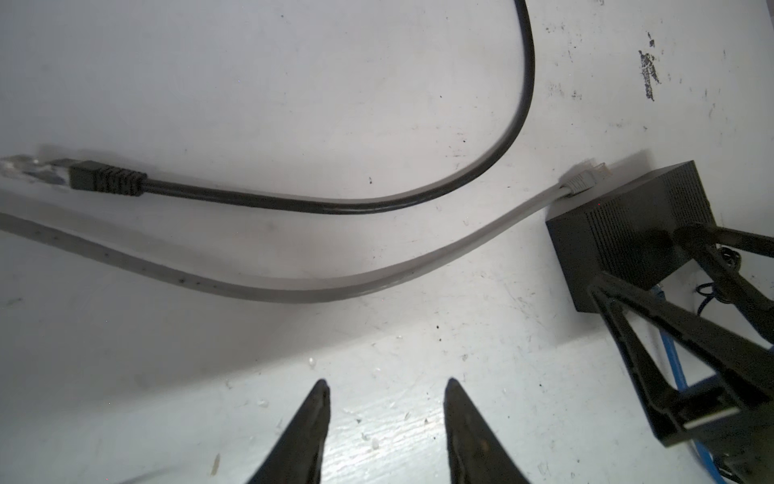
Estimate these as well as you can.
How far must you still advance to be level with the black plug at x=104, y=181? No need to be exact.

About 5 centimetres.

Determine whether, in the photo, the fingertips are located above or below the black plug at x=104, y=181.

Below.

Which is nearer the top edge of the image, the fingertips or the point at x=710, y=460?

The fingertips.

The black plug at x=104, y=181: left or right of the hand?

Left.

